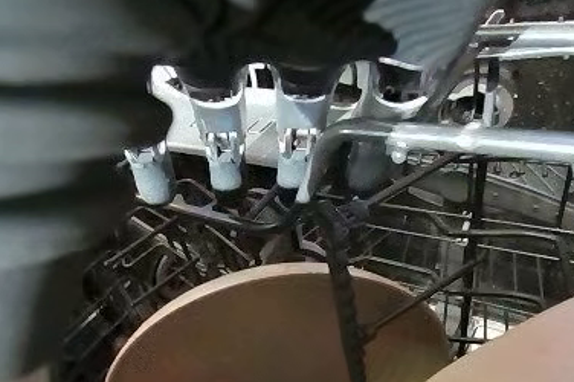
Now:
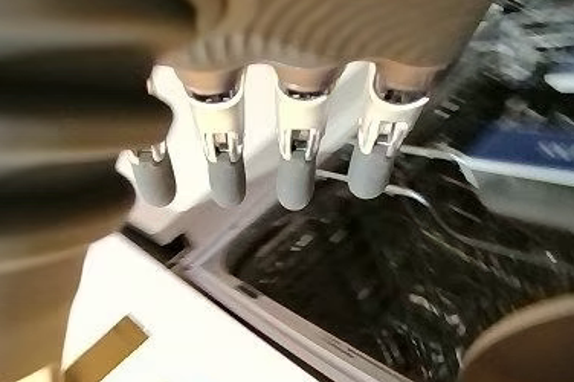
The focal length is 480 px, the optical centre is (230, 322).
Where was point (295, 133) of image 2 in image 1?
moved
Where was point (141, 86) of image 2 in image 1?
on the gripper
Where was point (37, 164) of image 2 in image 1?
on the gripper
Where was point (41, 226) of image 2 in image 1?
on the gripper
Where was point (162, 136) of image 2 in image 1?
on the gripper
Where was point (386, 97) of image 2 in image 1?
on the gripper
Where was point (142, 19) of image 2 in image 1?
on the gripper
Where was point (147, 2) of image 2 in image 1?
on the gripper
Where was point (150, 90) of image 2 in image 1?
on the gripper
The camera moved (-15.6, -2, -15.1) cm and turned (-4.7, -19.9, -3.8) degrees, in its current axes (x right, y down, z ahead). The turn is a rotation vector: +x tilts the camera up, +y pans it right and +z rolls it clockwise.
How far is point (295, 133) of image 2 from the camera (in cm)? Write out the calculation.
Match in image 1: it moved, so can't triangulate
Depth by eye ≈ 15.8 cm
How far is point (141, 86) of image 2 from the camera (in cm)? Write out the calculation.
Match in image 1: it moves with the camera, so can't triangulate
Depth by eye ≈ 6.1 cm
